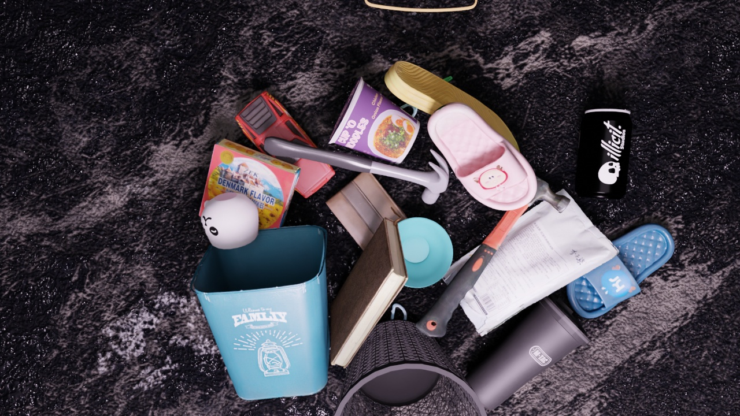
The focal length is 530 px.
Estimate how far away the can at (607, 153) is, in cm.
89.7
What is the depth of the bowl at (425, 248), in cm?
93.0
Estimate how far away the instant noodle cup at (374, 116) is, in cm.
88.3
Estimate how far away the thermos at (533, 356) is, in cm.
91.6
